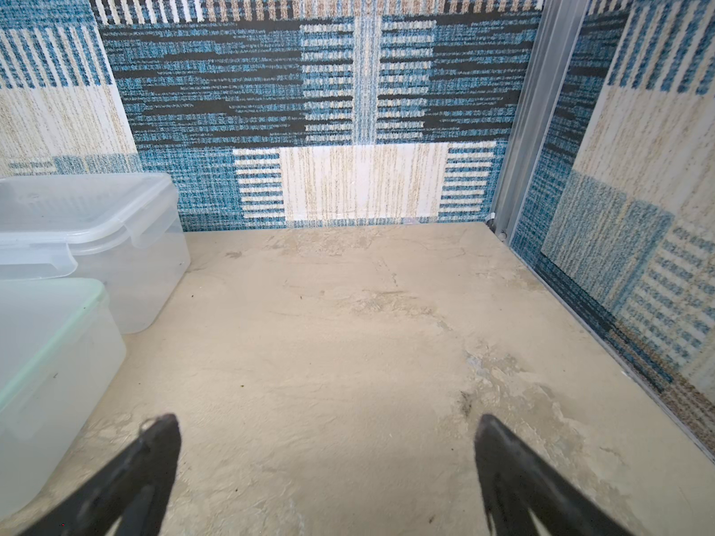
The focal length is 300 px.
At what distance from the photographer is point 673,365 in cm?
30.6

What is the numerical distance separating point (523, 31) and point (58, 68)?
2.047 ft

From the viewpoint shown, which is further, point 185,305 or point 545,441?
point 185,305

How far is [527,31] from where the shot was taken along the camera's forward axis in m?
0.417

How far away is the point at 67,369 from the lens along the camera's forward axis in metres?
0.188

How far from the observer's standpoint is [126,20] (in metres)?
0.357

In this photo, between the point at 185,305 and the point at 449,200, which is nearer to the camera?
the point at 185,305

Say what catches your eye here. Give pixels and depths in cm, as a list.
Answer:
- frosted tub [44, 232]: 21.5 cm

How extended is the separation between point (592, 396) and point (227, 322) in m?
0.330

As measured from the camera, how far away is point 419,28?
401 mm

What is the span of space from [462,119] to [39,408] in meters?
0.540

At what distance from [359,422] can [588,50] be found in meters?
0.454

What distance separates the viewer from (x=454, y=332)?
0.313 meters

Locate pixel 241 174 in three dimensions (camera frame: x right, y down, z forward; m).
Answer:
(-0.189, -0.140, 0.469)

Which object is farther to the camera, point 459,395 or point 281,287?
point 281,287

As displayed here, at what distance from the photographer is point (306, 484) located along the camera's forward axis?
0.195 metres

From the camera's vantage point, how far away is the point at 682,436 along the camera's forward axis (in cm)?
24.6

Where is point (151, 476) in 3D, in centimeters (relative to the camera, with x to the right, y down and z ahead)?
(-5.6, 5.3, 7.7)
